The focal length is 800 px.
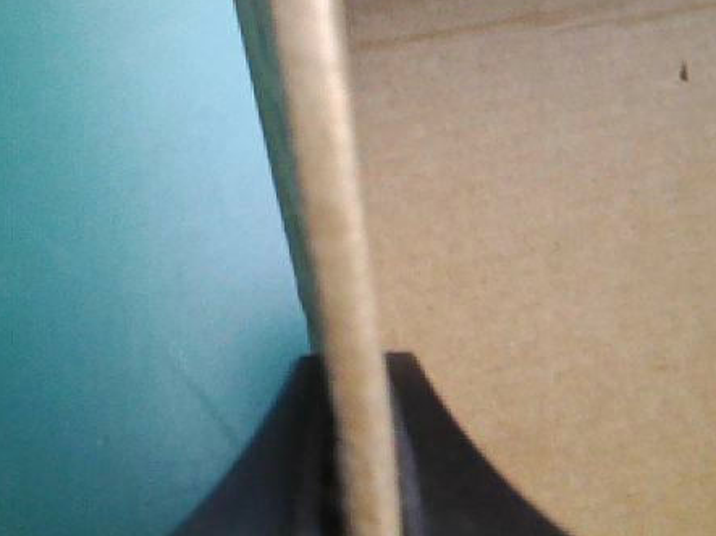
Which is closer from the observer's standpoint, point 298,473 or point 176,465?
point 298,473

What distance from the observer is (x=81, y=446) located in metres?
0.30

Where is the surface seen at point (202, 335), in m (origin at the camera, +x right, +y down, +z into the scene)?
(-0.061, 0.026, 0.316)

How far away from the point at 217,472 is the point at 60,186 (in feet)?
0.43

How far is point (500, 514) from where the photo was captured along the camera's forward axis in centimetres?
7.7

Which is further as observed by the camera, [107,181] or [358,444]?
[107,181]

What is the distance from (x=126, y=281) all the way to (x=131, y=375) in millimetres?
37

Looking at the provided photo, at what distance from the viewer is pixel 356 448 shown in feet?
0.25

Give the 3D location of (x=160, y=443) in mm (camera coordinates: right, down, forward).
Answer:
(-73, 64, 302)

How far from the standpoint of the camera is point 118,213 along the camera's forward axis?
327mm

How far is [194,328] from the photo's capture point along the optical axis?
1.038 feet

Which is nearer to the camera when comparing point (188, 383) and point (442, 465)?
point (442, 465)

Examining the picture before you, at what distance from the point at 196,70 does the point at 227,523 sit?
1.000 feet

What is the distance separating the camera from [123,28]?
356 millimetres

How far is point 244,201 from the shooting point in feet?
1.10

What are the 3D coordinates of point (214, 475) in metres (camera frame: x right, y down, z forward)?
(-0.053, 0.076, 0.301)

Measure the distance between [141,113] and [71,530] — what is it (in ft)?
0.55

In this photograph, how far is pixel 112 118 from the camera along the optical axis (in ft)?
1.12

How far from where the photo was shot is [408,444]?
0.09m

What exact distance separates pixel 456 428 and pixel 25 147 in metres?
0.29

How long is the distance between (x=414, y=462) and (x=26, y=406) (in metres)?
0.25
